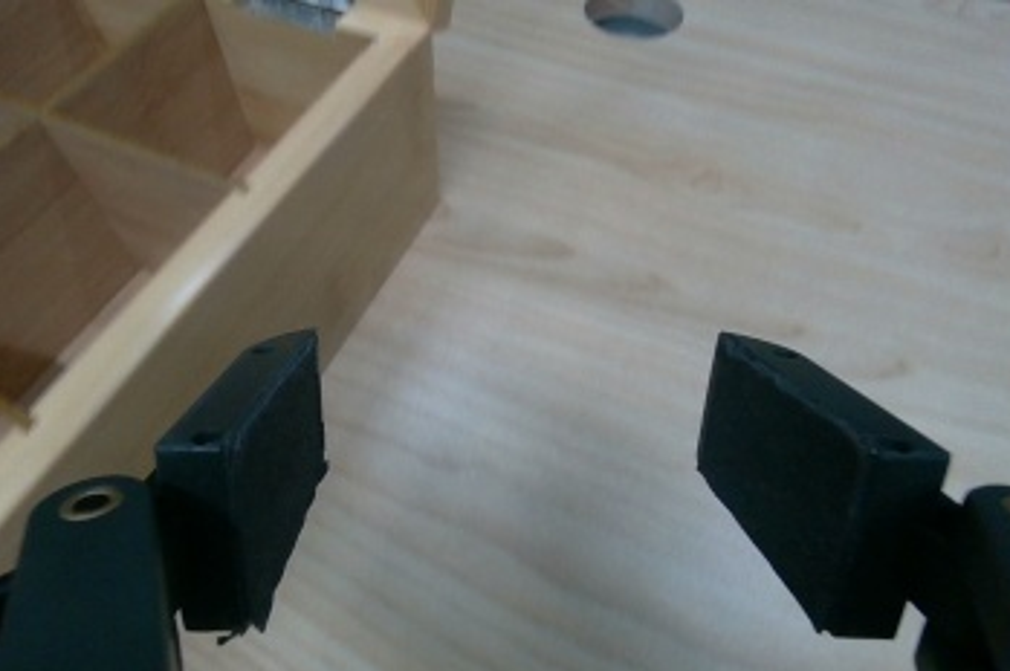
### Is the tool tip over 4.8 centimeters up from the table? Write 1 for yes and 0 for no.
1

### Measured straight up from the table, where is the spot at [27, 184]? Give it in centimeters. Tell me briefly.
Its height is 6 centimeters.

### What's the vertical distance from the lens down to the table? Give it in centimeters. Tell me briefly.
The camera is at 18 centimeters.

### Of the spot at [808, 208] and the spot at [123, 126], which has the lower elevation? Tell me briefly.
The spot at [808, 208] is lower.

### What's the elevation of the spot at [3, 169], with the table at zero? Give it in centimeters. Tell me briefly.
Its height is 7 centimeters.

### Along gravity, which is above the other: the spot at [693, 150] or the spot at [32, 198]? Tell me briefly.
It's the spot at [32, 198].

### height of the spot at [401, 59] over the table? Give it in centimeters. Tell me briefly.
It's 7 centimeters up.

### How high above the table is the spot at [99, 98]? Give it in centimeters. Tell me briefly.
Its height is 7 centimeters.

